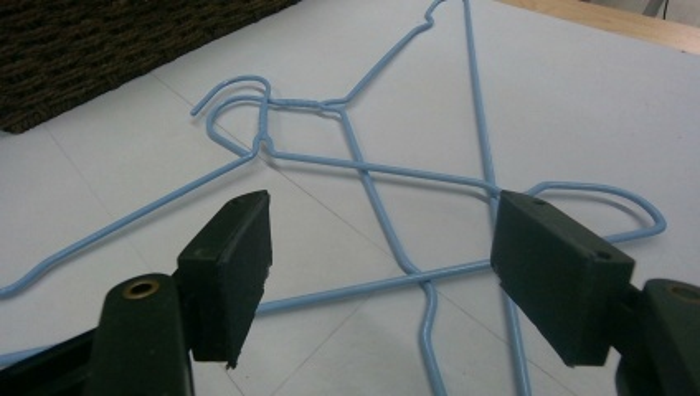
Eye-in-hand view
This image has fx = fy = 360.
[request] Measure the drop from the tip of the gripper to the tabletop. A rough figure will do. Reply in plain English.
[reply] The tool tip's height over the tabletop is 74mm.
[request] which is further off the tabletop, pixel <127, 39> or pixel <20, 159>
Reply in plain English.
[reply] The one that's higher is pixel <127, 39>.
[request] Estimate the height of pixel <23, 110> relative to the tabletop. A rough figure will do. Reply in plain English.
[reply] Relative to the tabletop, the height of pixel <23, 110> is 15mm.
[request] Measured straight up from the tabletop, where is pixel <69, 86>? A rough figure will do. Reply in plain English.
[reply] Measured up from the tabletop, pixel <69, 86> is at 18mm.
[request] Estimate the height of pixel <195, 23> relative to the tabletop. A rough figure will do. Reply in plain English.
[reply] Relative to the tabletop, the height of pixel <195, 23> is 22mm.
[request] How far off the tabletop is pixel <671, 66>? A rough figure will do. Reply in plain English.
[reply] Measured up from the tabletop, pixel <671, 66> is at 0mm.
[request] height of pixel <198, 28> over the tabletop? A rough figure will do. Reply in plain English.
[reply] Measured up from the tabletop, pixel <198, 28> is at 17mm.
